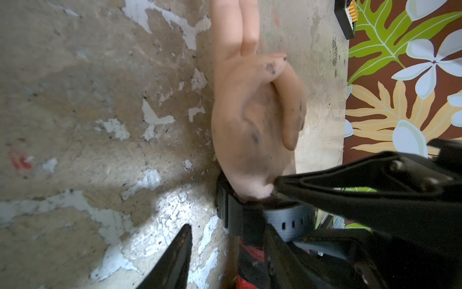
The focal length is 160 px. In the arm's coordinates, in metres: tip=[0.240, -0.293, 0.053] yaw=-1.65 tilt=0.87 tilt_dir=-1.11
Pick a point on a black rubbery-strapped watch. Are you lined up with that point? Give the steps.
Black rubbery-strapped watch: pixel (246, 218)
Where the gripper would land if lowered straight down: (189, 209)
Gap right in the image: about 0.013 m
Gap up in the image: about 0.005 m, ignoring height (the point only appears below the landing spot because of the viewpoint)
Image right, in the arm's axes = (cos(yaw), sin(yaw)) = (cos(-1.65), sin(-1.65)) = (-0.079, -0.997)
Image up, in the arm's axes = (-sin(yaw), cos(yaw)) = (0.997, -0.079)
Move = gap right * image right + gap up * image up = 0.013 * (-0.079, -0.997) + 0.005 * (0.997, -0.079) = (0.004, -0.013) m
New position = tip + move = (0.240, -0.293) + (0.004, -0.013) = (0.244, -0.306) m
Length of the move = sqrt(0.004^2 + (-0.013)^2) = 0.014 m
Lined up (within 0.02 m)? 0.014 < 0.02, so yes
